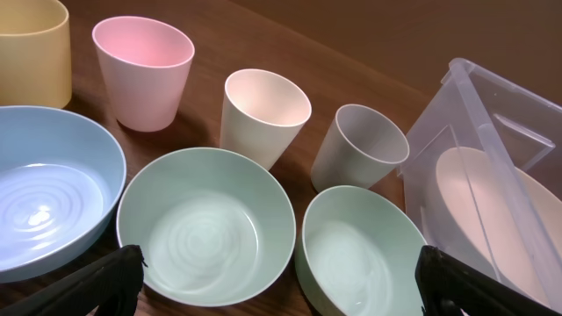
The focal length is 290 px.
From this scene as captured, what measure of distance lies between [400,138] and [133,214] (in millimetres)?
238

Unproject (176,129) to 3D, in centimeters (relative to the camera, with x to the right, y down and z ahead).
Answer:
(-11.0, -3.0, 29.6)

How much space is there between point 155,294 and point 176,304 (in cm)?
1.5

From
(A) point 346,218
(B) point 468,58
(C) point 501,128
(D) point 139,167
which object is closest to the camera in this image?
(D) point 139,167

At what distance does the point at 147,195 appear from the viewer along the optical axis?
20.5 centimetres

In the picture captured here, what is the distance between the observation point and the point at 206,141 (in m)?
0.30

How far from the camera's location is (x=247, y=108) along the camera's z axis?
28.2 centimetres

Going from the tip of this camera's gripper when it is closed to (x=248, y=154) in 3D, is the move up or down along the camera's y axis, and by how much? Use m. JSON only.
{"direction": "up", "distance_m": 0.037}

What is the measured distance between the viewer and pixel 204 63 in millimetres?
391

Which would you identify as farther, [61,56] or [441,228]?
[441,228]

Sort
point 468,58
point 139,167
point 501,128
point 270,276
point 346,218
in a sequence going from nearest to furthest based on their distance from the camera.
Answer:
point 270,276 < point 139,167 < point 346,218 < point 501,128 < point 468,58

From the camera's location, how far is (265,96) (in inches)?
11.06

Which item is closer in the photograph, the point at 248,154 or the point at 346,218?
the point at 248,154

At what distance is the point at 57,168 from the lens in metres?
0.22

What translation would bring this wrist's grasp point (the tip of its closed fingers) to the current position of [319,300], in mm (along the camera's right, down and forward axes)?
(28, 68, 108)

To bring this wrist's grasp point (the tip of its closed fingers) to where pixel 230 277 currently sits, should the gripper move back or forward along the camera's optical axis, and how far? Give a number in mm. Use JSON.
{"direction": "forward", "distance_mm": 121}

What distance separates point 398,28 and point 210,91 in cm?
38.2

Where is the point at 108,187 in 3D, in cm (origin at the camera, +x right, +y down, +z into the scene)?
(-13.3, 2.2, 21.7)

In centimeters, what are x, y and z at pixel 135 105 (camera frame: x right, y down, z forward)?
(-12.7, -4.6, 24.5)

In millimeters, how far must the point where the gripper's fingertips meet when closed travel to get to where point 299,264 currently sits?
134

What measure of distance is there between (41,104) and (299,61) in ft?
1.18

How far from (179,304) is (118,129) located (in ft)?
0.57

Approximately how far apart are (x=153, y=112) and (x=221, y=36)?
0.832 feet

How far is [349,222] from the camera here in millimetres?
277

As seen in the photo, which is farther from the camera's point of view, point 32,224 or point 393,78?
point 393,78

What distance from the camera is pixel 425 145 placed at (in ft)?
1.10

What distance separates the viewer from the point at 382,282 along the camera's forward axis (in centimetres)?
25.4
